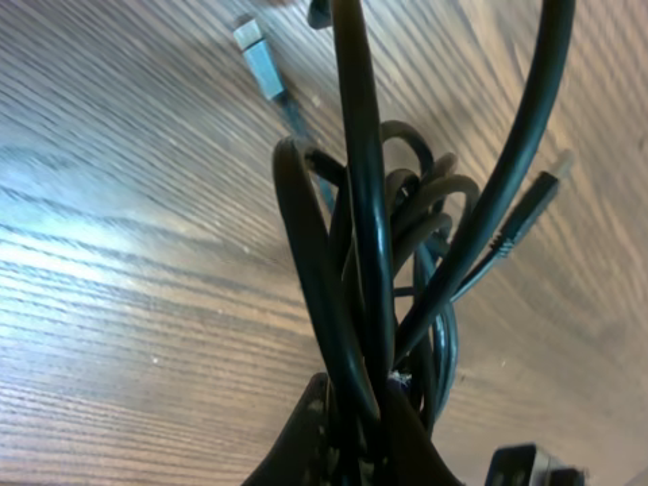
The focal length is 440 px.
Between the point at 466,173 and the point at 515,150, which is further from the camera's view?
the point at 466,173

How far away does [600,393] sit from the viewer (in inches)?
18.30

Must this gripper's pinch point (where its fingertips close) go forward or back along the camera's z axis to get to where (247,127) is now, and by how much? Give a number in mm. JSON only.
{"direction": "forward", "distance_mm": 94}

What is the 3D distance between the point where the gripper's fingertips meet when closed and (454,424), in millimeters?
348

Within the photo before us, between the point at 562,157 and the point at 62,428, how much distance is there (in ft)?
1.06

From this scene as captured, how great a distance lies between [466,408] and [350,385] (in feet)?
1.16

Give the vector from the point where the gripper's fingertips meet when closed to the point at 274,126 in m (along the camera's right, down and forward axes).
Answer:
(-0.029, -0.084, 0.097)

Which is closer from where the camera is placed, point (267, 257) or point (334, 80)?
point (334, 80)

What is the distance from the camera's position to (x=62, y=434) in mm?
256

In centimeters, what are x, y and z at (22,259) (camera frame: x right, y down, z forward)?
(-12.5, 0.7, 19.4)

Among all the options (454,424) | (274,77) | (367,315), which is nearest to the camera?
(367,315)

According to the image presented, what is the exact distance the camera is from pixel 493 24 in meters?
0.19

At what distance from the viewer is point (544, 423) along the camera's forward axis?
1.508 ft

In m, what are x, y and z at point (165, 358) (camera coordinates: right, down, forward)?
(-0.085, 0.063, 0.246)

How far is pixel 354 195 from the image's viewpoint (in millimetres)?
87

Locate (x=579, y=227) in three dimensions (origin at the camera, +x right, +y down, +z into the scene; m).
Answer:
(0.180, -0.011, 0.292)

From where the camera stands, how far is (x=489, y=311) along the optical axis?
31.4cm

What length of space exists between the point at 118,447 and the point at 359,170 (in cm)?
26.8

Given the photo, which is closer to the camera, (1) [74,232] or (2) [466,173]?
(1) [74,232]

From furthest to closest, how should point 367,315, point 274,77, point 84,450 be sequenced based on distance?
1. point 84,450
2. point 274,77
3. point 367,315

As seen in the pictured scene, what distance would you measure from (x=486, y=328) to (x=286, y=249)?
0.600ft

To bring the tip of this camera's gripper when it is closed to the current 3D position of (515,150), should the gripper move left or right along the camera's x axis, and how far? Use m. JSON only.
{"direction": "right", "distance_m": 0.036}

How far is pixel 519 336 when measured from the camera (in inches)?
13.60

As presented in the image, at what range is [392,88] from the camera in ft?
0.65

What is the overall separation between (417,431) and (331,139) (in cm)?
15.6

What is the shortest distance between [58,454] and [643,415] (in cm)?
66.0

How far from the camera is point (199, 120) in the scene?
18.2 cm
